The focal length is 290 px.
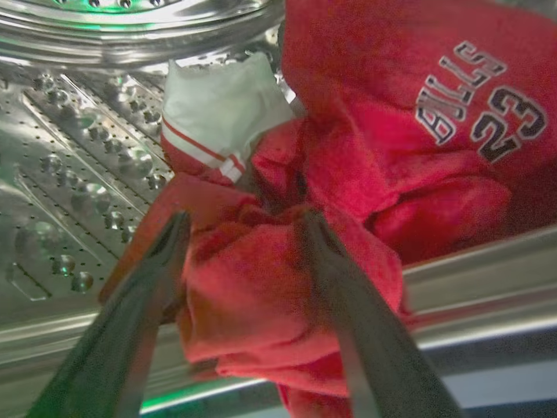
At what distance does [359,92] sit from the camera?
153mm

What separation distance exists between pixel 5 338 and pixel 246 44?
311 millimetres

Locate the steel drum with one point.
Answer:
(28, 173)

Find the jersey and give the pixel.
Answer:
(462,116)

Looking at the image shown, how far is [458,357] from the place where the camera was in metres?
0.10

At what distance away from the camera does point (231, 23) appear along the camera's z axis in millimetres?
296

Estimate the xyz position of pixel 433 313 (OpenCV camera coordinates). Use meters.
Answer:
(0.055, 0.037, 0.106)

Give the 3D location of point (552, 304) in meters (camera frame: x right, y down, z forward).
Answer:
(0.085, 0.030, 0.092)

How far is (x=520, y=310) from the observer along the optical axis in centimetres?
9.6

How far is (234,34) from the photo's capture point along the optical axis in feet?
0.98

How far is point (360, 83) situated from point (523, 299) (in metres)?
0.12

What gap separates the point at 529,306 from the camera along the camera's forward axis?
0.10 m

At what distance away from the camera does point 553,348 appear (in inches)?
3.56

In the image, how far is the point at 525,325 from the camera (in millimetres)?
94

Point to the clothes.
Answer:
(253, 291)
